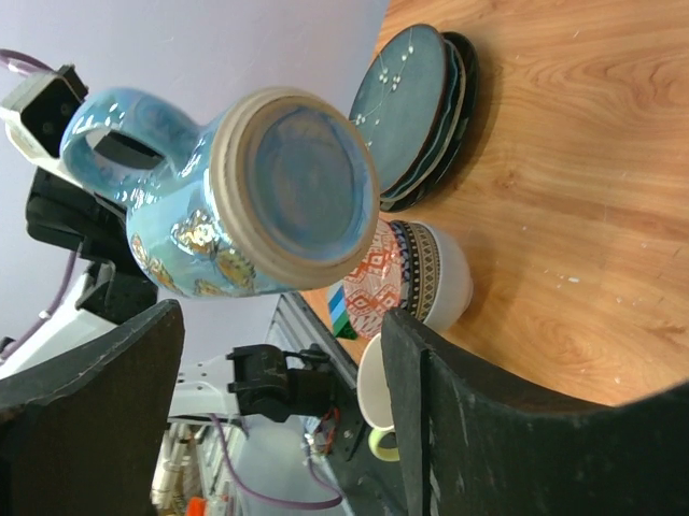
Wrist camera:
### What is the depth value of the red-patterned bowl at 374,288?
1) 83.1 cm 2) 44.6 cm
2

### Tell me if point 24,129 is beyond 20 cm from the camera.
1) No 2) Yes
2

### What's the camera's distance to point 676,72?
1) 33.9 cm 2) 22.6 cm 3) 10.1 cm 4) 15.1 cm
1

